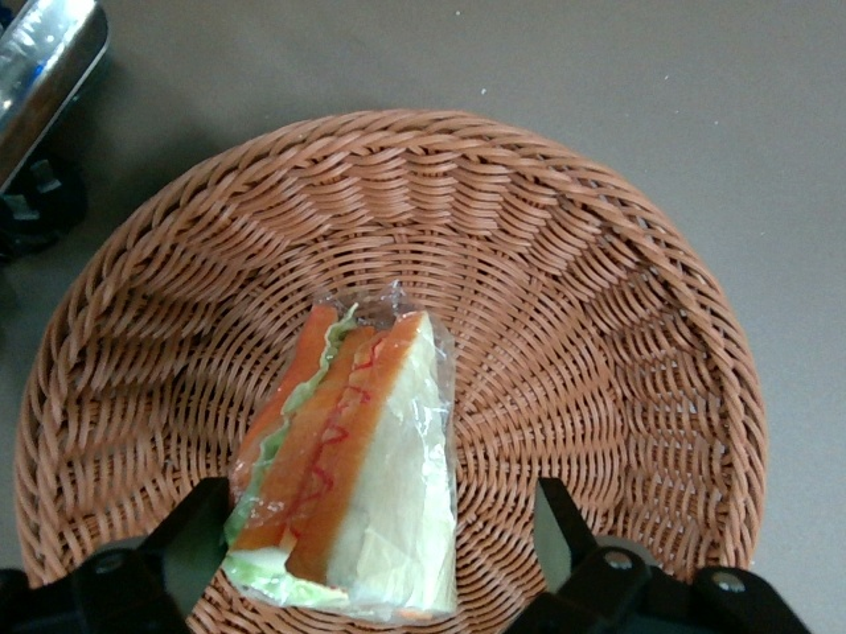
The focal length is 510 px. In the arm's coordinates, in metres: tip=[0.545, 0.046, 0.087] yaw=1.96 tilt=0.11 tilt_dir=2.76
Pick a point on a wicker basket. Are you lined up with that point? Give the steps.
Wicker basket: pixel (608, 317)
Going straight down, the gripper lands at: (388, 488)
Error right in the picture ≈ 0.101 m
Error up in the picture ≈ 0.047 m
Picture right, in the arm's axes = (cos(yaw), sin(yaw)) = (cos(1.96), sin(1.96)) = (-0.379, 0.925)
Picture up, in the arm's axes = (-sin(yaw), cos(yaw)) = (-0.925, -0.379)
Move = error right × picture right + error up × picture up = 0.101 × (-0.379, 0.925) + 0.047 × (-0.925, -0.379) = (-0.082, 0.076) m
New position = tip + move = (0.545, 0.046) + (-0.082, 0.076) = (0.463, 0.122) m
Distance to move = √((-0.082)² + 0.076²) = 0.112 m
Lined up (within 0.02 m)? 0.112 ≥ 0.02, so no
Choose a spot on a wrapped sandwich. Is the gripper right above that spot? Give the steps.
Wrapped sandwich: pixel (357, 476)
Going straight down, the gripper lands at: (388, 488)
Error right in the picture ≈ -0.008 m
Error up in the picture ≈ 0.011 m
Picture right, in the arm's axes = (cos(yaw), sin(yaw)) = (cos(1.96), sin(1.96)) = (-0.379, 0.925)
Picture up, in the arm's axes = (-sin(yaw), cos(yaw)) = (-0.925, -0.379)
Move = error right × picture right + error up × picture up = -0.008 × (-0.379, 0.925) + 0.011 × (-0.925, -0.379) = (-0.007, -0.012) m
New position = tip + move = (0.545, 0.046) + (-0.007, -0.012) = (0.538, 0.034) m
Distance to move = √((-0.007)² + (-0.012)²) = 0.014 m
Lined up (within 0.02 m)? 0.014 < 0.02, so yes
